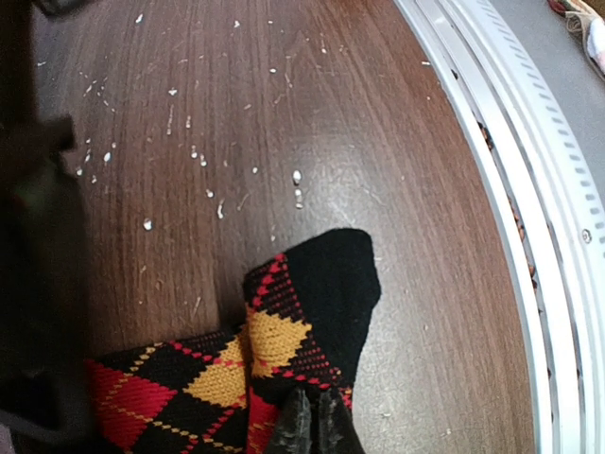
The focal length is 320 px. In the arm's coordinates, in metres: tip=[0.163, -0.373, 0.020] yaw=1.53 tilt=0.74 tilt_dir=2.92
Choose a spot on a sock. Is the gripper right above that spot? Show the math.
Sock: pixel (312, 298)
Going straight down, the gripper lands at: (306, 391)
Error right in the image: about -0.002 m
Error up in the image: about 0.034 m
Image right, in the arm's axes = (cos(yaw), sin(yaw)) = (cos(1.53), sin(1.53)) = (0.041, 0.999)
Image up, in the arm's axes = (-sin(yaw), cos(yaw)) = (-0.999, 0.041)
Move = error right * image right + error up * image up = -0.002 * (0.041, 0.999) + 0.034 * (-0.999, 0.041) = (-0.034, -0.001) m
Target = tip + move = (0.163, -0.373) + (-0.034, -0.001) = (0.129, -0.374) m
Distance to move = sqrt((-0.034)^2 + (-0.001)^2) = 0.034 m
Lined up (within 0.02 m)? 0.034 >= 0.02, so no
